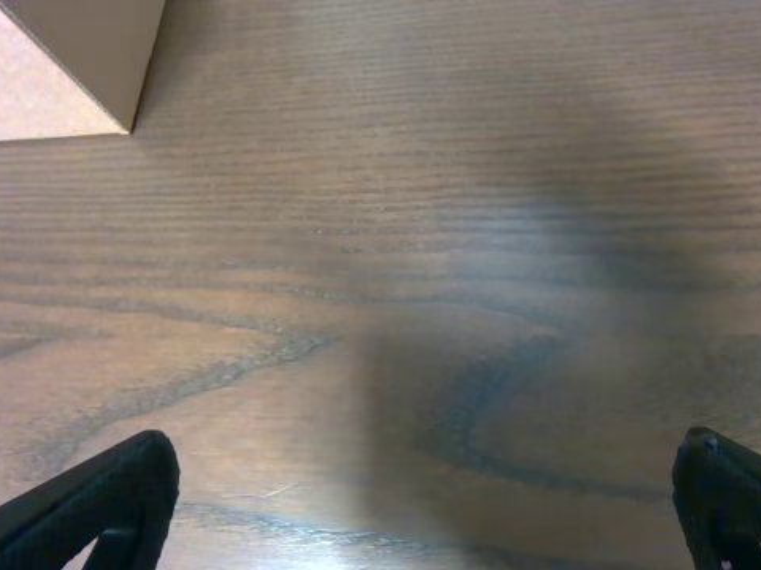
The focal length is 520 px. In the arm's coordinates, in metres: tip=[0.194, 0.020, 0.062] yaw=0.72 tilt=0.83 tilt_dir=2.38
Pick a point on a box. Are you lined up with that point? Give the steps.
Box: at (32, 64)
Going straight down, the gripper lands at: (445, 483)
Offset right in the image ≈ -0.153 m
Offset up in the image ≈ 0.147 m
Image right, in the arm's axes = (cos(yaw), sin(yaw)) = (cos(0.72), sin(0.72)) = (0.752, 0.659)
Image up, in the arm's axes = (-sin(yaw), cos(yaw)) = (-0.659, 0.752)
Move = offset right * image right + offset up * image up = -0.153 * (0.752, 0.659) + 0.147 * (-0.659, 0.752) = (-0.212, 0.010) m
New position = tip + move = (0.194, 0.020) + (-0.212, 0.010) = (-0.018, 0.030) m
Length of the move = sqrt((-0.212)^2 + 0.010^2) = 0.212 m
Lined up (within 0.02 m)? 0.212 >= 0.02, so no
